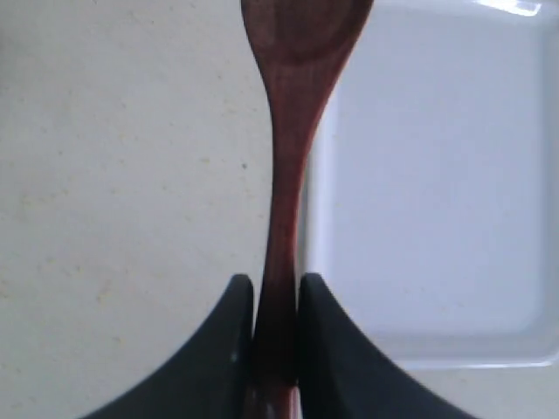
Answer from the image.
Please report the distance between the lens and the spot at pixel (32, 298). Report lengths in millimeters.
Somewhere near 238 millimeters.
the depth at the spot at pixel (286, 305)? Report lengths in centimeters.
Maybe 10.4 centimeters.
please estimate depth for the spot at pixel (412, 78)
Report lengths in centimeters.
About 29.7 centimeters from the camera.
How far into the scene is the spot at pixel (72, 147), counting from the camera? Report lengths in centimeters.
25.1 centimeters from the camera.
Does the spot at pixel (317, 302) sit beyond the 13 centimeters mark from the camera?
no
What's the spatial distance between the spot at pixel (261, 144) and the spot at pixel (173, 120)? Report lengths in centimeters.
Straight line: 5.6 centimeters.
